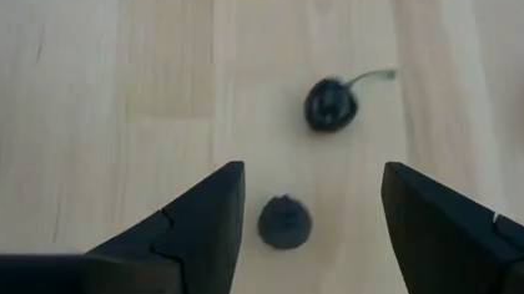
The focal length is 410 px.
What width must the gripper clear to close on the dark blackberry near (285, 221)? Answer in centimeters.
2.3 cm
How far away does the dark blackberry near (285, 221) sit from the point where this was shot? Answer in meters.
0.172 m
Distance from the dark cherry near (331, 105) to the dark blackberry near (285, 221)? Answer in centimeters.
5.5 cm
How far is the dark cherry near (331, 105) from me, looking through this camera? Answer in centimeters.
18.1 cm
